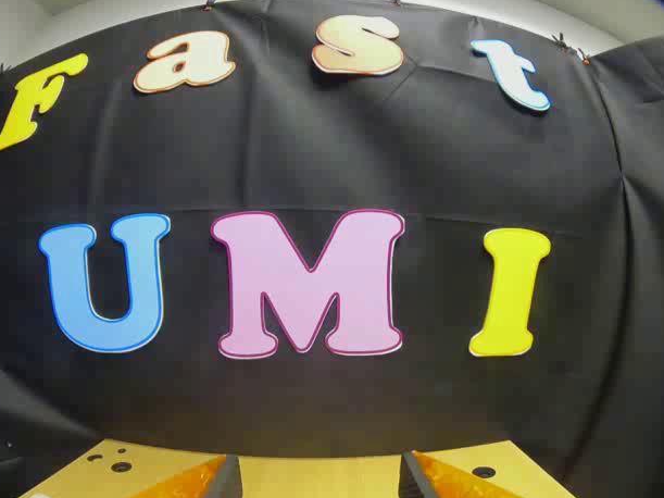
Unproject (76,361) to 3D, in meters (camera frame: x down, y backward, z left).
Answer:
(0.238, -0.545, 0.532)

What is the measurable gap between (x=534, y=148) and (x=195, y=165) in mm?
660

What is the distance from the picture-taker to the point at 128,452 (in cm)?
55.9

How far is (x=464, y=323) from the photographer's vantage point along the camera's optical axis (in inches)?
23.78

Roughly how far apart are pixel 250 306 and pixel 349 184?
28.4cm

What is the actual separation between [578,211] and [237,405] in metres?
0.849

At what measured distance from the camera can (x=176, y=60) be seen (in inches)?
22.31

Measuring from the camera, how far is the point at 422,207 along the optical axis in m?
0.593

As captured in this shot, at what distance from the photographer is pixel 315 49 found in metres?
0.580

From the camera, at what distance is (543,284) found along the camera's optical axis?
2.036 feet

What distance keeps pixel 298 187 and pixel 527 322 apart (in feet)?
1.745

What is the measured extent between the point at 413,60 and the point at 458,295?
533mm

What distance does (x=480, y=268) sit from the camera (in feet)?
1.986

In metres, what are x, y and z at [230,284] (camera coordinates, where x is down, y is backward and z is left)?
(0.064, -0.562, 0.169)

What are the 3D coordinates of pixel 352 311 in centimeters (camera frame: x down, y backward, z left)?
(11.9, -57.8, -3.5)

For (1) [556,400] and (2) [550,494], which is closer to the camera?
(2) [550,494]

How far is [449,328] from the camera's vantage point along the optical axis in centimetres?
60.1

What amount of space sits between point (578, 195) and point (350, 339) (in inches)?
24.26

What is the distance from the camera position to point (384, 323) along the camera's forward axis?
585mm

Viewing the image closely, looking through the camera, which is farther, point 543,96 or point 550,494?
point 543,96
